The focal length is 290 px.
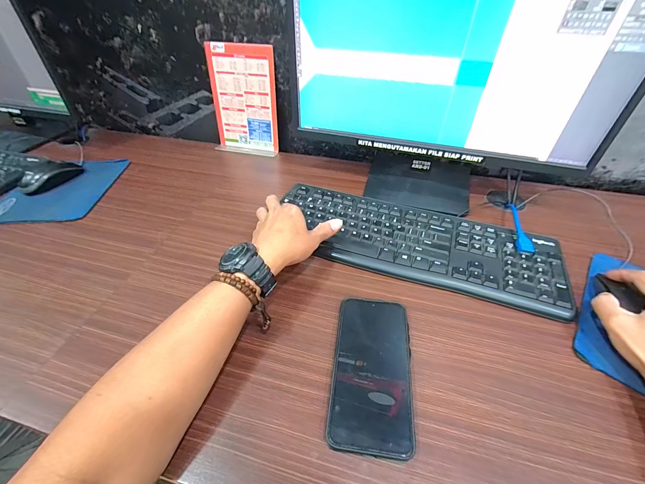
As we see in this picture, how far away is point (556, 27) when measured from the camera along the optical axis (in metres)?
0.374

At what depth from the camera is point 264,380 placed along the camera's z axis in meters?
0.310

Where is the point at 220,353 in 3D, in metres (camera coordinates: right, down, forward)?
(-0.098, 0.108, 0.282)

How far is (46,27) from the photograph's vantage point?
682mm

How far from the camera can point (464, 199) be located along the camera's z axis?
544 millimetres

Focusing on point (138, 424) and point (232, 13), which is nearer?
point (138, 424)

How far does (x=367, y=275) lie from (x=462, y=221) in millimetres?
185

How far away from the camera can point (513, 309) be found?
37.2 centimetres

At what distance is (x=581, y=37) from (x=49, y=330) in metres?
0.748

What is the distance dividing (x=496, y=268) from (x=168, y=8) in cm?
76.7

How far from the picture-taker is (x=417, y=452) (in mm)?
263

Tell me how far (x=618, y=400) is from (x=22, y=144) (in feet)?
3.816

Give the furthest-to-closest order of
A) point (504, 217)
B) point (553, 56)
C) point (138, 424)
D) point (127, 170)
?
point (127, 170)
point (504, 217)
point (553, 56)
point (138, 424)

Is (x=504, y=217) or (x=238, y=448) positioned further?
(x=504, y=217)

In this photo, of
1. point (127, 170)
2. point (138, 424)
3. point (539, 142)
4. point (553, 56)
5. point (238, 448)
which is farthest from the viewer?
point (127, 170)

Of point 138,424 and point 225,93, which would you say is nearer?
point 138,424

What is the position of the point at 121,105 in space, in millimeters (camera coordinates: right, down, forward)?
(-527, -359, 769)

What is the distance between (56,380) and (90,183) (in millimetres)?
402

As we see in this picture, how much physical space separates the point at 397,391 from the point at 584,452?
0.555ft

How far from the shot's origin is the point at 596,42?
14.51 inches

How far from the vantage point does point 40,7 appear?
0.648m

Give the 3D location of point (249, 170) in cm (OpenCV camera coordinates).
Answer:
(-16.8, -16.4, 66.9)

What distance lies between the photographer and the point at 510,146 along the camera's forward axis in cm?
47.7
